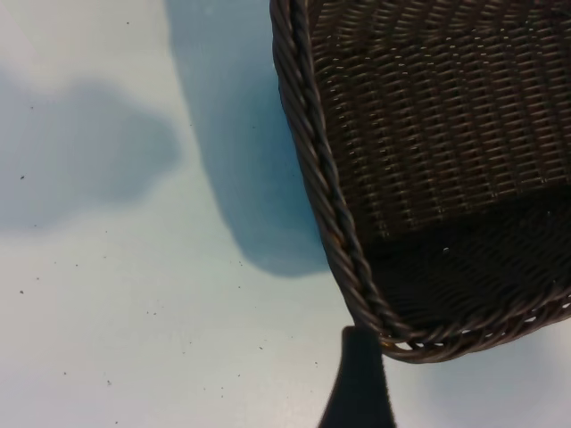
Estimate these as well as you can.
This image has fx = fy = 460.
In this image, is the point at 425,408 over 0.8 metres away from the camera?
No
